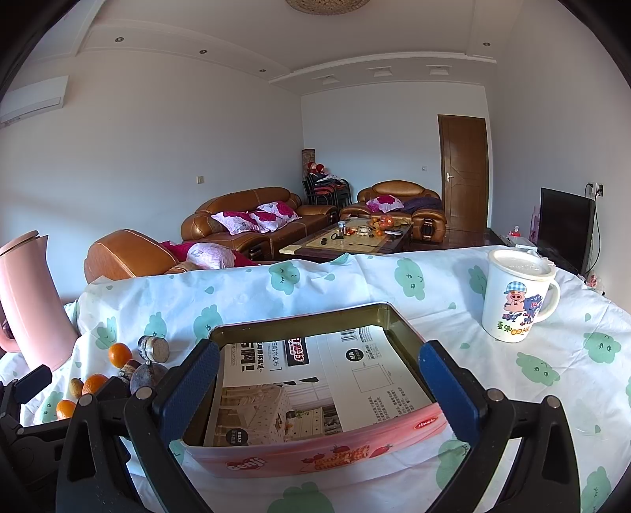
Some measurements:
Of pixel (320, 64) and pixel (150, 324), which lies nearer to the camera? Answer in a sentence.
Of pixel (320, 64) and pixel (150, 324), the lower depth value goes to pixel (150, 324).
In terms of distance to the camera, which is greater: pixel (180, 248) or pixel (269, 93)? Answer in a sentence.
Of pixel (180, 248) and pixel (269, 93), the one with the larger depth is pixel (269, 93).
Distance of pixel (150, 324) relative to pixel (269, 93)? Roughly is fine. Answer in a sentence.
Measured in 3D, the distance from pixel (269, 93) to pixel (150, 324) is 4.3 m.
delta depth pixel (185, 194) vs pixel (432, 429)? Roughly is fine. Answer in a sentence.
The depth of pixel (185, 194) minus the depth of pixel (432, 429) comes out to 2.2 m.
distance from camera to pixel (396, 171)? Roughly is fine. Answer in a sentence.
The range from the camera to pixel (396, 171) is 3.9 m.
